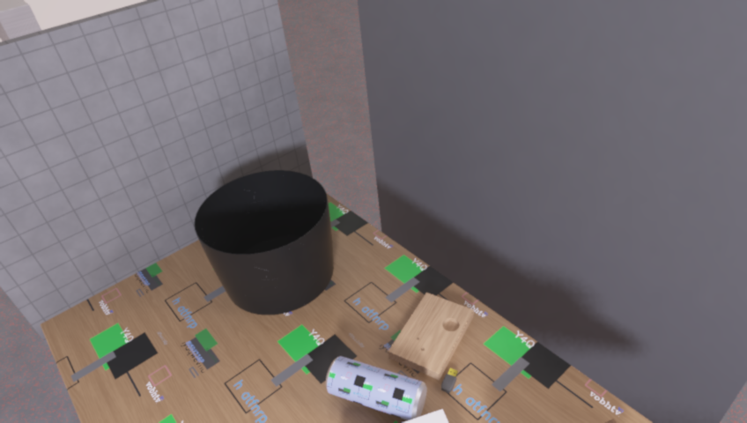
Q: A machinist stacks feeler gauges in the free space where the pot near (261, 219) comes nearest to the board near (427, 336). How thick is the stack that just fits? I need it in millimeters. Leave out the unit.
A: 167
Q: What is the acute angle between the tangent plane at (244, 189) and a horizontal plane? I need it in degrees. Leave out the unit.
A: 88
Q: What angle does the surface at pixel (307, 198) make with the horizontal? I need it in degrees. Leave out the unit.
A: 87
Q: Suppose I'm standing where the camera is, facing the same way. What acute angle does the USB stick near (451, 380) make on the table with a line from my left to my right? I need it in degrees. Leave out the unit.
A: 64
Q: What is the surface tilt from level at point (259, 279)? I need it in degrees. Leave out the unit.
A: 86
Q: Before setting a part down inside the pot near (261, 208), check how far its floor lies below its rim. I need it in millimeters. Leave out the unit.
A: 150
